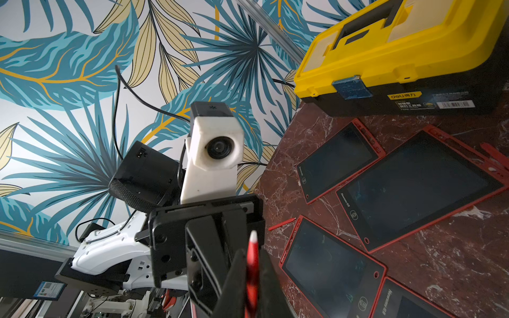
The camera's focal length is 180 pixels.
Compute the x-y correction (tool frame, no approach) needed to point the gripper at the toolbox seen at <412, 56>. Answer: Right by 23.5 cm, then up by 9.3 cm
Where along the depth axis is the red-framed dark-screened writing tablet seen at <338, 276>, counting from the camera? Answer: 36.2 cm
Looking down the gripper's axis, how far ahead of the tips is the toolbox seen at <412, 56>? Answer: 23.3 cm
